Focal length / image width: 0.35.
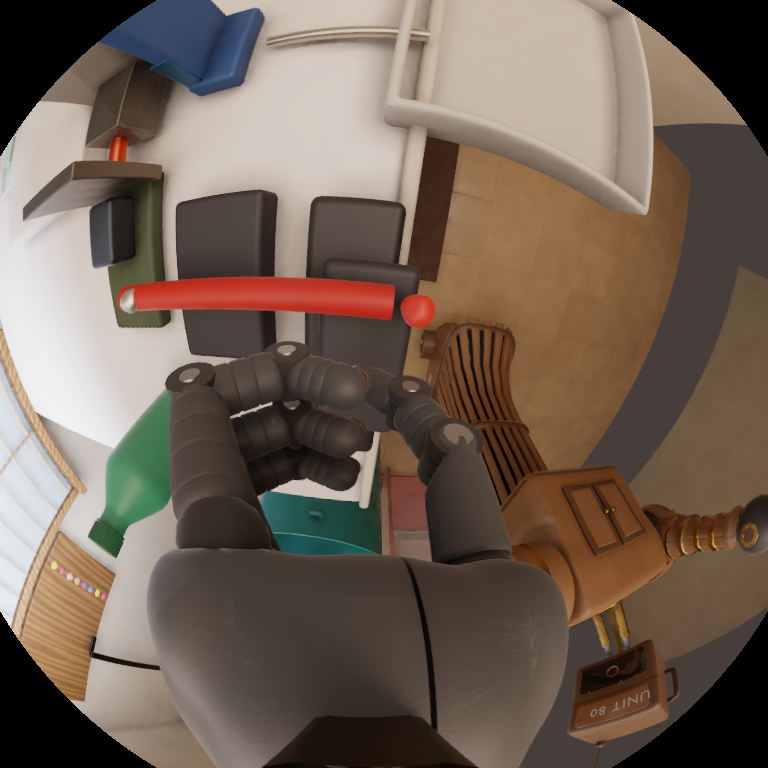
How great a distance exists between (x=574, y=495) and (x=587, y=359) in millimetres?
1484

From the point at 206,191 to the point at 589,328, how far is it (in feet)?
6.14

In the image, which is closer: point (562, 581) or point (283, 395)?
point (283, 395)

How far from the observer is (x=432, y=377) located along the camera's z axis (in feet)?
4.15

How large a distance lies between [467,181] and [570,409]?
65.85 inches

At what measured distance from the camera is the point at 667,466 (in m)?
1.92

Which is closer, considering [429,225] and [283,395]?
[283,395]

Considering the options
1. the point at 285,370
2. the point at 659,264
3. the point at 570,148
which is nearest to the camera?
the point at 285,370

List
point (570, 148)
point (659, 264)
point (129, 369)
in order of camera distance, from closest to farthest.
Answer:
point (570, 148)
point (129, 369)
point (659, 264)

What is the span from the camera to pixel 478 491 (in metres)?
0.07

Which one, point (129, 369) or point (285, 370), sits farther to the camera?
point (129, 369)

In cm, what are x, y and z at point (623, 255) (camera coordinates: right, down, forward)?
(146.4, -78.5, 104.2)

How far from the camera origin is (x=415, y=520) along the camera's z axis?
7.691 ft

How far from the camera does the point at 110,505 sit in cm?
16.4

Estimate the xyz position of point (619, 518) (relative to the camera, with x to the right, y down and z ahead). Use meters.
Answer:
(0.476, 0.272, 0.346)

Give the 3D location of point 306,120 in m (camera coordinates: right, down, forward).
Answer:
(-0.087, -0.296, 0.189)

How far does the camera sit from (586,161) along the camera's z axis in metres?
0.20

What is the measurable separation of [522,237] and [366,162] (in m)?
1.19

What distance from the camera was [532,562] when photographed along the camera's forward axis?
0.29 m

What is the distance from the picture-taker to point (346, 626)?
21 mm

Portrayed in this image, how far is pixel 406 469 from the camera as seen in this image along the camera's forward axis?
192.7cm

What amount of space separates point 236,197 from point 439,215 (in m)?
1.07

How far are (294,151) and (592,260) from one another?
1617mm
